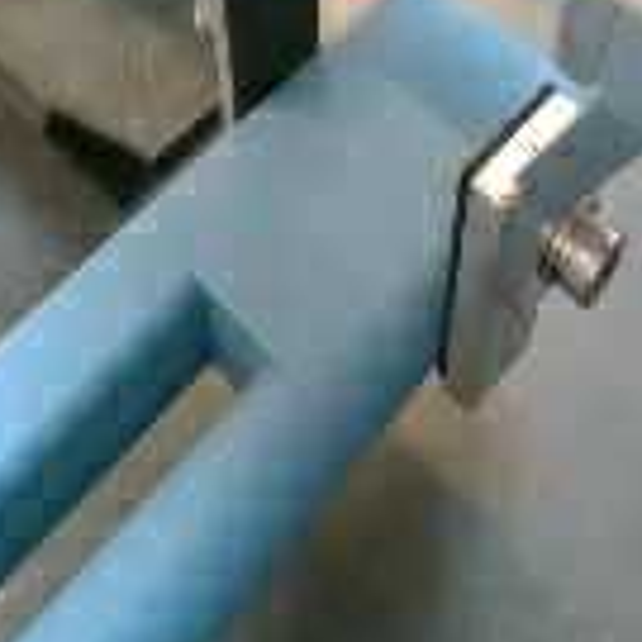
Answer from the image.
Operator: Camera-to-spot at pixel (292, 145) range? Use a full sentence.
Robot: The distance from the camera to the spot at pixel (292, 145) is 14.5 centimetres.
Operator: From where the camera stands, is the spot at pixel (59, 216) or the spot at pixel (183, 611) closer? Use a full sentence.
Robot: Between the spot at pixel (183, 611) and the spot at pixel (59, 216), the nearer to the camera turns out to be the spot at pixel (183, 611).
Operator: Quick check: how far is the spot at pixel (68, 187) from the spot at pixel (59, 216)? Use a full sentence.
Robot: The direct distance between the spot at pixel (68, 187) and the spot at pixel (59, 216) works out to 1.0 centimetres.
Operator: How far into the scene is the spot at pixel (68, 187), counting from the camera? Use a full sentence.
Robot: The distance between the lens and the spot at pixel (68, 187) is 23.4 centimetres.
Operator: Find which of the spot at pixel (620, 454) and the spot at pixel (116, 64) lies farther from the camera. Use a full sentence.
Robot: Of the spot at pixel (620, 454) and the spot at pixel (116, 64), the one with the larger depth is the spot at pixel (116, 64).
Operator: Say the depth of the spot at pixel (435, 387). Use a full sentence.
Robot: Along the camera's viewing axis, the spot at pixel (435, 387) is 19.4 centimetres out.
